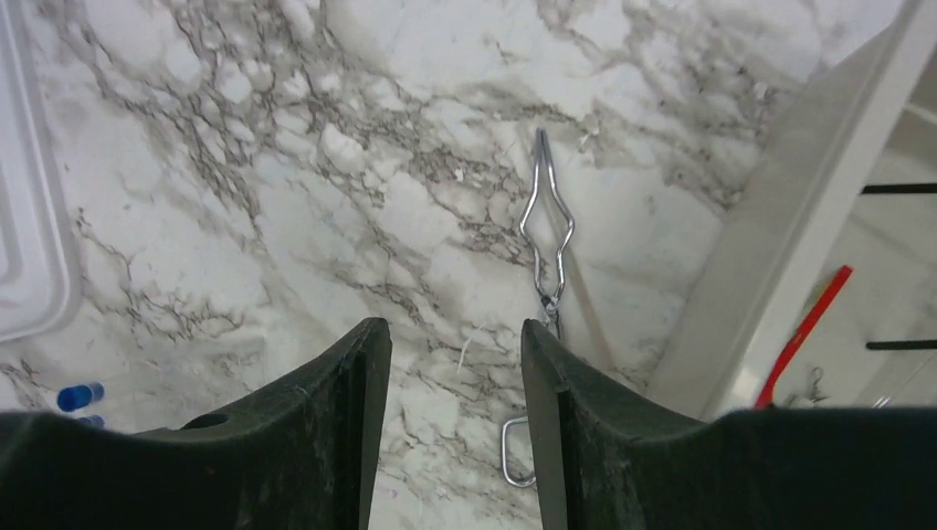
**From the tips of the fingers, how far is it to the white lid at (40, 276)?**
350mm away.

